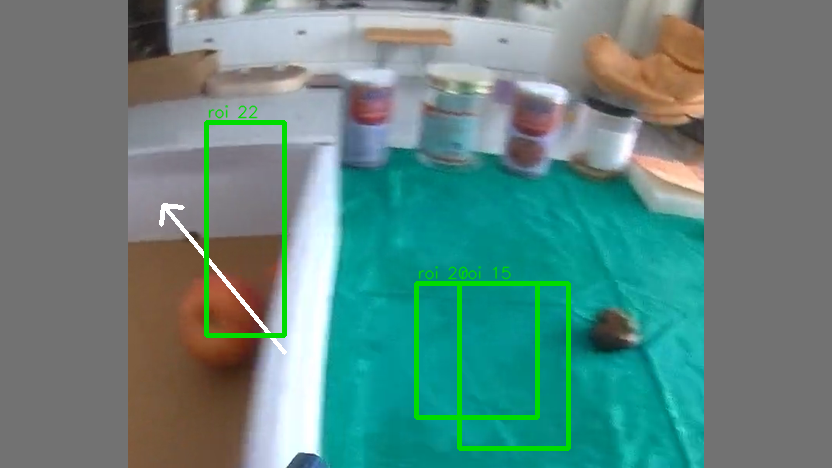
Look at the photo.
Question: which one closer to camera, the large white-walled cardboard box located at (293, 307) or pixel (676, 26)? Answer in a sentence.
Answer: In the comparison between the large white-walled cardboard box located at (293, 307) and pixel (676, 26), the closer to the camera is the large white-walled cardboard box located at (293, 307).

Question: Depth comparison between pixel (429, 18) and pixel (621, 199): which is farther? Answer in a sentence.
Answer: Of pixel (429, 18) and pixel (621, 199), the one with the larger depth is pixel (429, 18).

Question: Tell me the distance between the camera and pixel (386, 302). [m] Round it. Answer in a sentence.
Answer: The z-distance from the camera to pixel (386, 302) is 0.4 meters.

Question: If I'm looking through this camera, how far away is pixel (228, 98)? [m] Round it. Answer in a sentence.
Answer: Measured from the camera, pixel (228, 98) is 2.5 meters away.

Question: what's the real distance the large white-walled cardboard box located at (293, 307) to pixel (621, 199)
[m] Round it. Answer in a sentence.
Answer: Measured point to point, the large white-walled cardboard box located at (293, 307) and pixel (621, 199) are 0.5 meters apart.

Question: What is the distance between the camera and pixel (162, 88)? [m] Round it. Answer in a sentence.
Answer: The distance from the camera to pixel (162, 88) comes out to 2.4 meters.

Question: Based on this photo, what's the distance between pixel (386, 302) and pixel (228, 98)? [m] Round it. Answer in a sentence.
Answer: Pixel (228, 98) lies at a distance from pixel (386, 302) of about 2.5 meters.

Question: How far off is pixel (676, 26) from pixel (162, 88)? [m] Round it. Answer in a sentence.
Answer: The actual distance between pixel (162, 88) and pixel (676, 26) is close to 2.8 meters.

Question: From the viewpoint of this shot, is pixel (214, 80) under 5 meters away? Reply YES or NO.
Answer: YES.

